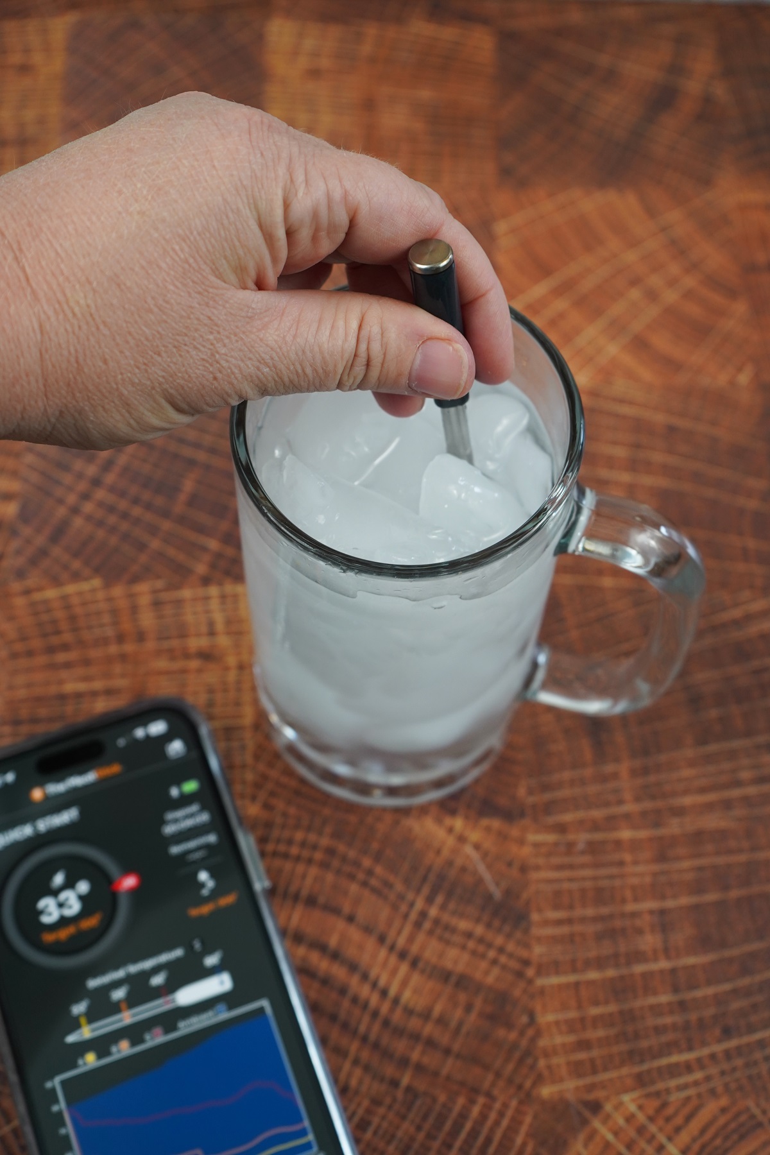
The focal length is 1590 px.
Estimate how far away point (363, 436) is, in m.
0.429
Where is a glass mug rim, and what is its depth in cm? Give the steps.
Pixel: (430, 568)
Edge pixels: (271, 523), (580, 457)
Span in pixels = √((580 - 271)² + (523 - 457)²) = 316 px
Actual span ≈ 7.7 cm
Distance from the camera = focal length × actual span / span in pixels = 1590 × 7.7 / 316 = 38.7 cm
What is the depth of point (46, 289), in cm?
36.2
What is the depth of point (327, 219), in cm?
38.3
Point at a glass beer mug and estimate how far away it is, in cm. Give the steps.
Pixel: (449, 620)
Edge pixels: (258, 683), (684, 537)
Span in pixels = √((684 - 258)² + (683 - 537)²) = 450 px
Actual span ≈ 12.0 cm
Distance from the camera = focal length × actual span / span in pixels = 1590 × 12.0 / 450 = 42.4 cm
